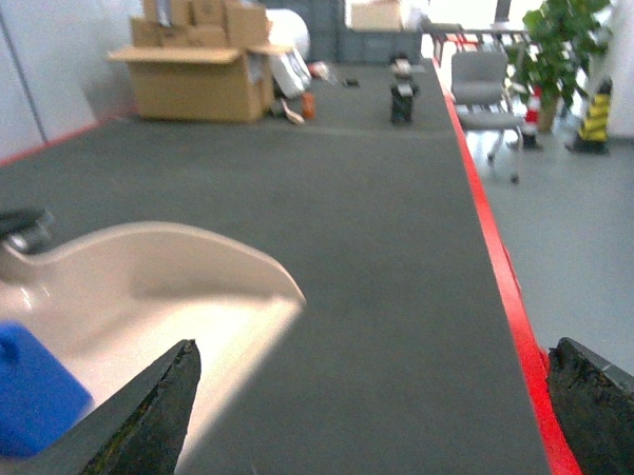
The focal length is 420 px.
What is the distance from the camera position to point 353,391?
49.2 cm

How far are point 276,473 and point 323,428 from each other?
0.221 ft

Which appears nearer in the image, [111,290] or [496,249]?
[111,290]

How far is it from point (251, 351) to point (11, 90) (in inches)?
54.94

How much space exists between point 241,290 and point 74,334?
0.420 ft

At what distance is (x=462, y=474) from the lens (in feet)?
1.308

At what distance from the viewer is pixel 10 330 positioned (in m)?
0.245

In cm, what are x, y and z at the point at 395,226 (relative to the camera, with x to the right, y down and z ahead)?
(15.8, -2.1, 85.8)

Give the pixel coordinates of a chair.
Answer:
(482, 76)

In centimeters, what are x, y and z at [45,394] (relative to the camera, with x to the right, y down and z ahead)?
(-16.5, 9.6, 26.0)

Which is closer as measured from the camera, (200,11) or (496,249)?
(496,249)

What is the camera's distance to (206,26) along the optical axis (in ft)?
4.947

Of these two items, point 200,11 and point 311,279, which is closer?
point 311,279

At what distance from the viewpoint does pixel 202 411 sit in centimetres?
25.6

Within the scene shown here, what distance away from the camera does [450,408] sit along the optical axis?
0.467m

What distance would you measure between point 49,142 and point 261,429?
1.345m

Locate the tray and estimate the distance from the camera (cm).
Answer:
(146, 273), 34.8 cm

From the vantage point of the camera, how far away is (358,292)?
2.191 ft

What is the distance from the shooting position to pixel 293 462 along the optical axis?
0.413 metres
